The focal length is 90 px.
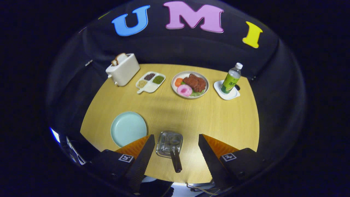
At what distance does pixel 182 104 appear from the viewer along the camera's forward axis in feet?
1.382

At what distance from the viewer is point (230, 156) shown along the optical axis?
0.063 m

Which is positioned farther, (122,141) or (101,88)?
(101,88)

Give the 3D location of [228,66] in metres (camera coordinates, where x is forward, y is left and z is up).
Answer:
(0.551, -0.390, 0.310)

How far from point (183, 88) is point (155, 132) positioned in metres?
0.285

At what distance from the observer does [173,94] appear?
0.457m

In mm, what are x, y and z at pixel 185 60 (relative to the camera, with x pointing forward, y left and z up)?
(596, -66, 355)

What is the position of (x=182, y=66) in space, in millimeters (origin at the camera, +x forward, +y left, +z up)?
(595, -38, 291)

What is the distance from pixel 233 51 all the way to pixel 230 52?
0.067 ft

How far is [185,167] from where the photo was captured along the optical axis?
0.255 metres

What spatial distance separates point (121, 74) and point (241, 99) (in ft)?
2.357

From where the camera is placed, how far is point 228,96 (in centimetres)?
41.1

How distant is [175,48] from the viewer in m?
0.518

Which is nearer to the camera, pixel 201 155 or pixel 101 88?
pixel 201 155

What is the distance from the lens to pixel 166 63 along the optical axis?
2.141 ft

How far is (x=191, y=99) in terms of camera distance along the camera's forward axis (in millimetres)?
431

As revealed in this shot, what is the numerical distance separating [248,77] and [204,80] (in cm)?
50.4

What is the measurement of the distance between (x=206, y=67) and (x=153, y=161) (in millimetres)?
742

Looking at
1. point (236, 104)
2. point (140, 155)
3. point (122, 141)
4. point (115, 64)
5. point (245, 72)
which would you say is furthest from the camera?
point (245, 72)

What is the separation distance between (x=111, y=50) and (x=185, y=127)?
966 millimetres

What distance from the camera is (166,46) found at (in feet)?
1.668

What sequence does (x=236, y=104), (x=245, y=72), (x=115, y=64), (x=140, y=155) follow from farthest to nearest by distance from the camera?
1. (x=245, y=72)
2. (x=115, y=64)
3. (x=236, y=104)
4. (x=140, y=155)

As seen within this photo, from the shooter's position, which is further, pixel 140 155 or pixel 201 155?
pixel 201 155
